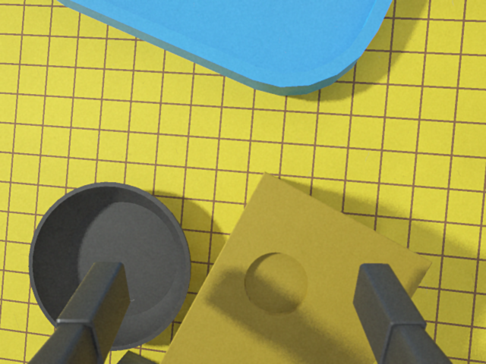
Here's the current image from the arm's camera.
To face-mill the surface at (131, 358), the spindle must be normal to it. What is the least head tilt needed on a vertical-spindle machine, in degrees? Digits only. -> 90
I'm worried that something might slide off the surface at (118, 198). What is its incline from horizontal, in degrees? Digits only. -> 46
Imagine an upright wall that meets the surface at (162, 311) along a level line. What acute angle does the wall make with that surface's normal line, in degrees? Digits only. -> 53
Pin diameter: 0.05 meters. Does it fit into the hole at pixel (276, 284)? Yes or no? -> No.
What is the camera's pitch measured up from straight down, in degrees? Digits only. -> 6
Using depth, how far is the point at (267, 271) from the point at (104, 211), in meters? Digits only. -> 0.13
